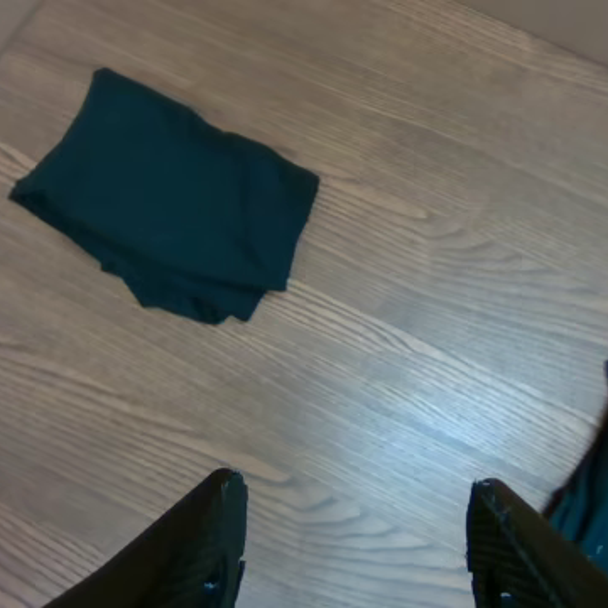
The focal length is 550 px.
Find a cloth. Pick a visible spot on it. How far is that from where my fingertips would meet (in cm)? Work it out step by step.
Where the fingertips would meet: at (356, 499), depth ~ 9.5 cm
Cloth: at (174, 196), depth ~ 47.7 cm
Ahead = object depth - fingertip depth = 47.7 - 9.5 = 38.2 cm
Right of the fingertips ~ -16.2 cm
Down from the fingertips ~ -12.8 cm
Total distance = sqrt(ahead**2 + right**2 + down**2) = sqrt(38.2**2 + (-16.2)**2 + (-12.8)**2) = 43.4 cm
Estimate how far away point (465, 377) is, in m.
0.512
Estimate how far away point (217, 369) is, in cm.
49.9
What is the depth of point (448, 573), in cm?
46.9
